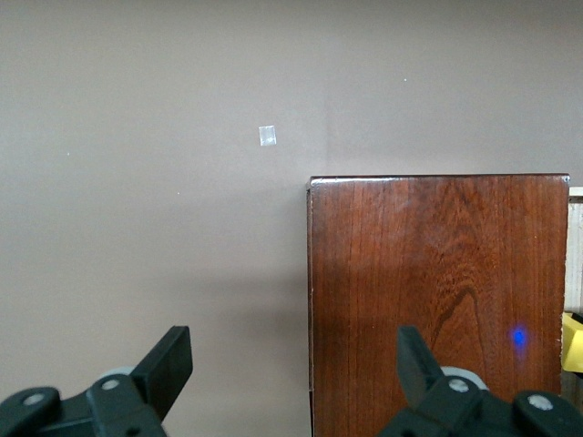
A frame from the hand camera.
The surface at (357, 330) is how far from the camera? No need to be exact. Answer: 14 inches
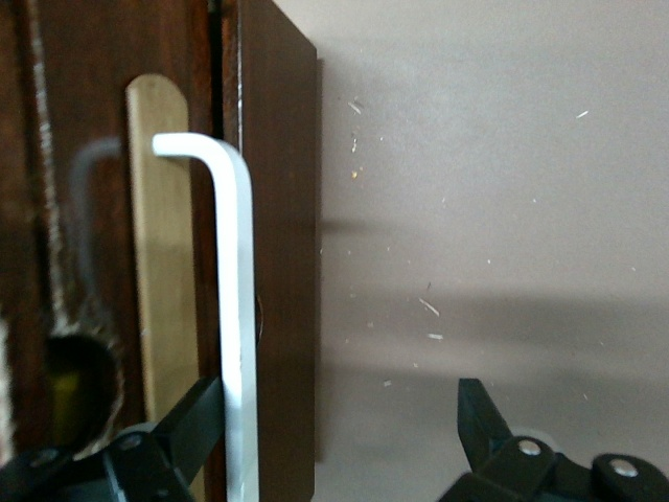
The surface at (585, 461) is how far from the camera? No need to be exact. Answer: 10 inches
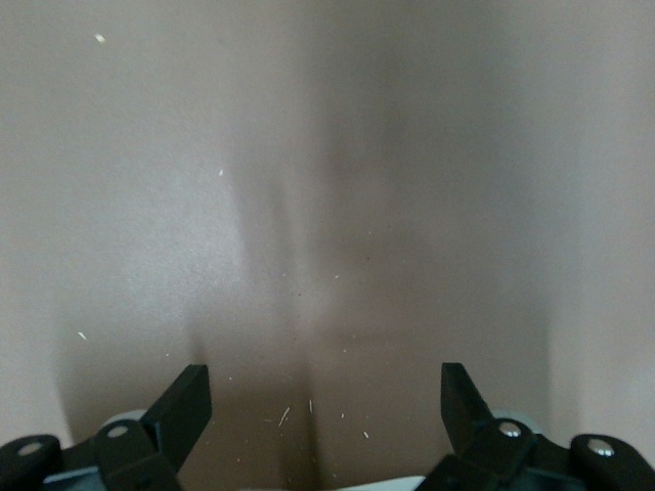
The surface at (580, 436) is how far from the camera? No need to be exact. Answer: 4 inches
